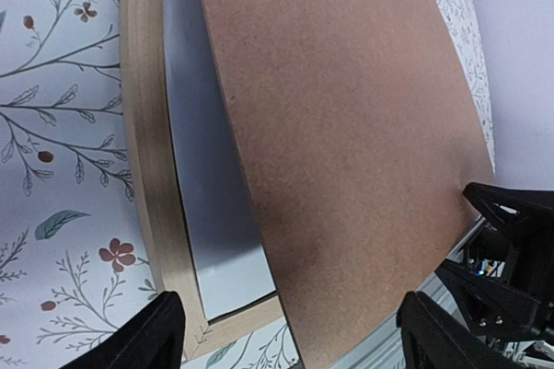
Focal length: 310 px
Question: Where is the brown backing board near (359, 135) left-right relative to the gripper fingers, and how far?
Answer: Approximately 3.3 cm right.

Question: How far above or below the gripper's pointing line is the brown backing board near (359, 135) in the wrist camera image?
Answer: About 2.8 cm up.

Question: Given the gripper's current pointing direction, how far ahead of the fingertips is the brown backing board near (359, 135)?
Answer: The brown backing board near (359, 135): 8.1 cm.

